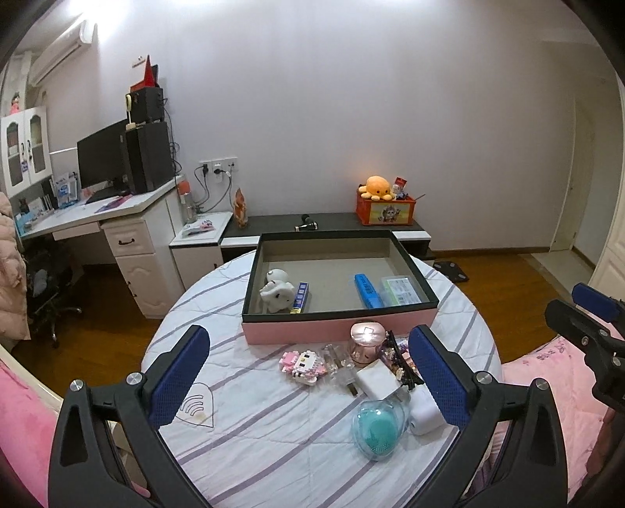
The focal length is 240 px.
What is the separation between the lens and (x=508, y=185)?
1.481 meters

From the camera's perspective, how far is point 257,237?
1.269 m

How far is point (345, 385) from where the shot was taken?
0.262m

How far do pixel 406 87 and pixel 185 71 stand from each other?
135.6cm

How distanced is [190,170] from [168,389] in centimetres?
155.4

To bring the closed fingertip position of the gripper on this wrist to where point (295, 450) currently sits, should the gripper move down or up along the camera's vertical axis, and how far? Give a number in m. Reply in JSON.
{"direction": "down", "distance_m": 0.172}

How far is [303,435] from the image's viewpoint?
213mm

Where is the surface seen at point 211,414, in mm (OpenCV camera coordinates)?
(-114, 189, 227)

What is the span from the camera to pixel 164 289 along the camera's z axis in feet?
3.765

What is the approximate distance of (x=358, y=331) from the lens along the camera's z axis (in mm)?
291

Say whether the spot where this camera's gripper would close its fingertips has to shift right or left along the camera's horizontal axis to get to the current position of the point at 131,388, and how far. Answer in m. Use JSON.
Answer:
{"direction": "left", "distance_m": 0.058}

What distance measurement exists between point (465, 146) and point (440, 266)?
3.107 ft

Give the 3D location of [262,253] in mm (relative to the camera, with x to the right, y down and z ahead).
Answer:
(-93, -9, 497)

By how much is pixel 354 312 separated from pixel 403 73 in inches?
60.11

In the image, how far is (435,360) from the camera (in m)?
0.079

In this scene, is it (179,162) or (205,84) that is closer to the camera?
(205,84)

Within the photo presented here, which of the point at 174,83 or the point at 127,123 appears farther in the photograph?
the point at 174,83

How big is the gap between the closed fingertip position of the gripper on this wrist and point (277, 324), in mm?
192

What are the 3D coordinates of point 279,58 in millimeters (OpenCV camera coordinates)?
(-158, -1130, 1017)

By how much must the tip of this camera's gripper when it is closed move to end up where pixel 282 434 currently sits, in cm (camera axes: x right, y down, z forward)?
(-2.7, 16.1, 8.3)

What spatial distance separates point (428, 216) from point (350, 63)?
1195 mm

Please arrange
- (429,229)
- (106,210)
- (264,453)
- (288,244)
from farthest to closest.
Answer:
(429,229)
(106,210)
(288,244)
(264,453)

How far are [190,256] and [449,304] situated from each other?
1228 mm

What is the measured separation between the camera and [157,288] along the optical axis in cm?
113.8

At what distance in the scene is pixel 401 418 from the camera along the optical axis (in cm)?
22.0

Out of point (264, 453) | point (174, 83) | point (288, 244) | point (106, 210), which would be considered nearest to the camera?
point (264, 453)

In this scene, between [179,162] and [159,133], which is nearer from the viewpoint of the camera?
[159,133]
